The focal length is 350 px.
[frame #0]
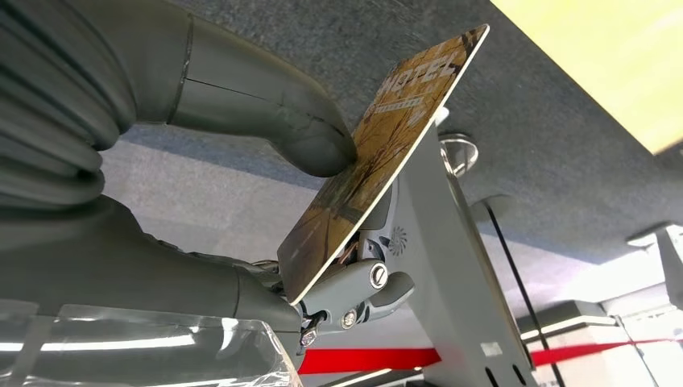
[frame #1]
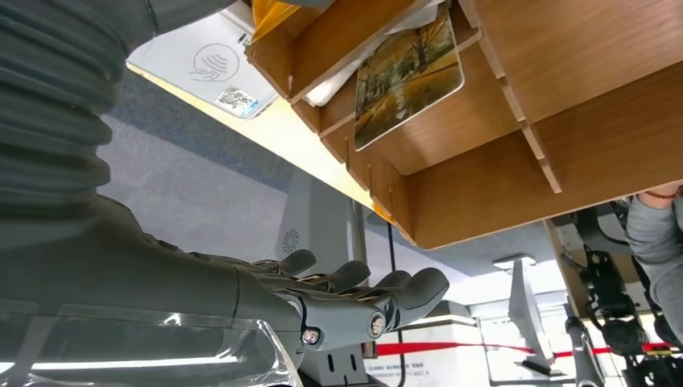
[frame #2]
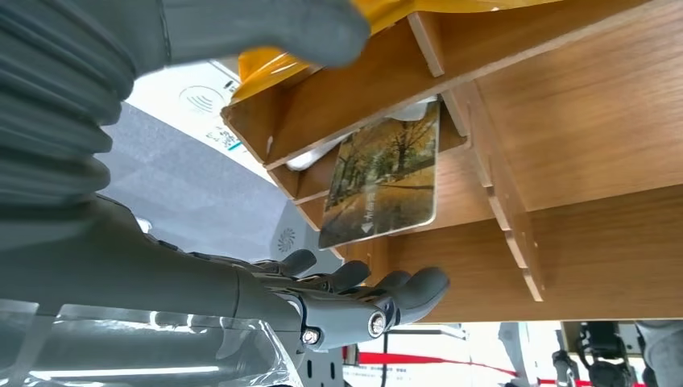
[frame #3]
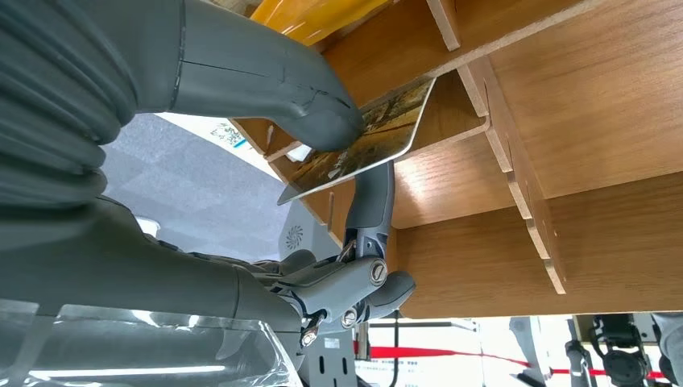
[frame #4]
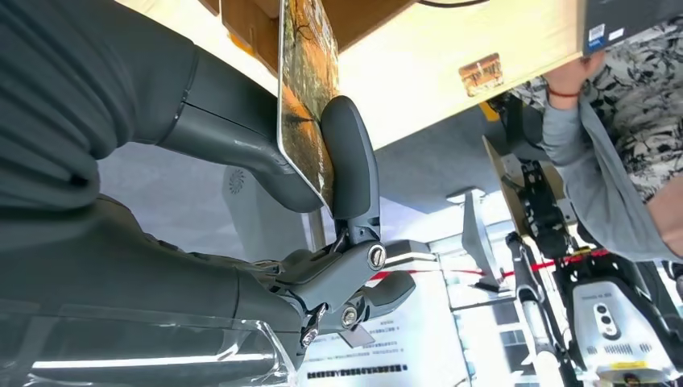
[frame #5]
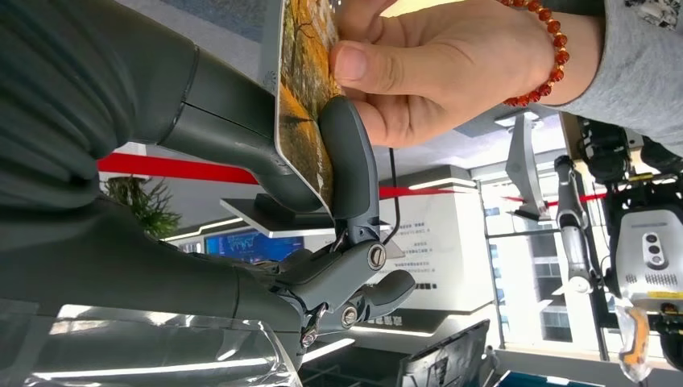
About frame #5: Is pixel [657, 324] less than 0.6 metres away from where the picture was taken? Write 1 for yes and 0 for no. 0
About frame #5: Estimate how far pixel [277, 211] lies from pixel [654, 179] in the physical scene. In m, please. About 1.61 metres.
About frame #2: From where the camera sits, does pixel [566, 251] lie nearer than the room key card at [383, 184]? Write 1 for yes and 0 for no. 0
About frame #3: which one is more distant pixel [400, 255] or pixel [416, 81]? I'd go with pixel [400, 255].
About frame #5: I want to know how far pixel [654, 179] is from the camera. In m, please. 1.48 metres.
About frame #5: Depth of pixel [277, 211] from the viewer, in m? It's 1.08 metres away.
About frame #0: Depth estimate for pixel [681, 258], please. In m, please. 2.73 metres or so.
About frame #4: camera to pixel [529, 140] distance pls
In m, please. Around 0.97 metres.
